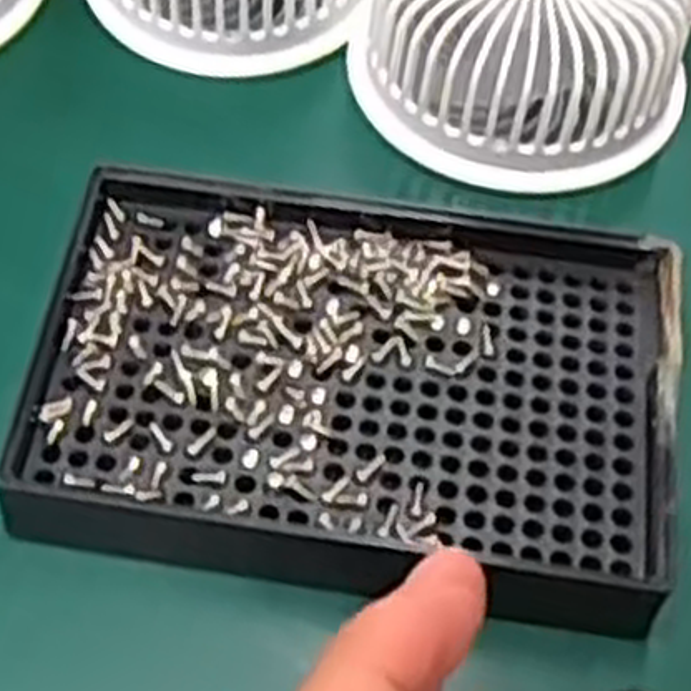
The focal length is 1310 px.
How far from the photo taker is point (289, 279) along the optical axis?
0.306m

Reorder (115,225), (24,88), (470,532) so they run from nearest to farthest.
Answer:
1. (470,532)
2. (115,225)
3. (24,88)

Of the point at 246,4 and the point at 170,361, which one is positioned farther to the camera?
the point at 246,4

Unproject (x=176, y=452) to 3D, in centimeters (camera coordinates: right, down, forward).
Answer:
(-3.6, 2.3, 28.0)

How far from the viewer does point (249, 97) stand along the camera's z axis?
359mm

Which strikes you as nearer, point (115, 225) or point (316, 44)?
point (115, 225)

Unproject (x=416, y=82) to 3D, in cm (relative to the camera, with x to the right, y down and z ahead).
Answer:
(1.8, -6.8, 34.1)

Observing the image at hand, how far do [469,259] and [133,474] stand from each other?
3.75 inches

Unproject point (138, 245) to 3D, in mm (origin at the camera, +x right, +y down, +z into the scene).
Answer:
(-49, -24, 309)

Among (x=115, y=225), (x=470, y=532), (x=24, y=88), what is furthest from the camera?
(x=24, y=88)

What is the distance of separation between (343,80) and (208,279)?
3.53 inches

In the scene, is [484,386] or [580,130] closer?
[484,386]

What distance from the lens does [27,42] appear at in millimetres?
359

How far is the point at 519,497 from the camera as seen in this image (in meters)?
0.281

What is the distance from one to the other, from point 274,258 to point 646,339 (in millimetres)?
87

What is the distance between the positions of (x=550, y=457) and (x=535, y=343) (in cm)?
2.9

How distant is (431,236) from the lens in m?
0.314

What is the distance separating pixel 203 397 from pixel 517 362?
7.1 cm

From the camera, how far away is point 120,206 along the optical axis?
31.4cm

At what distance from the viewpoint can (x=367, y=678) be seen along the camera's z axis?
0.172 meters

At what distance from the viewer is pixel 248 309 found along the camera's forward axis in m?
0.300

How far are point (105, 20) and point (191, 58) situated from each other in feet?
0.095

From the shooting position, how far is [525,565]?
0.270 meters
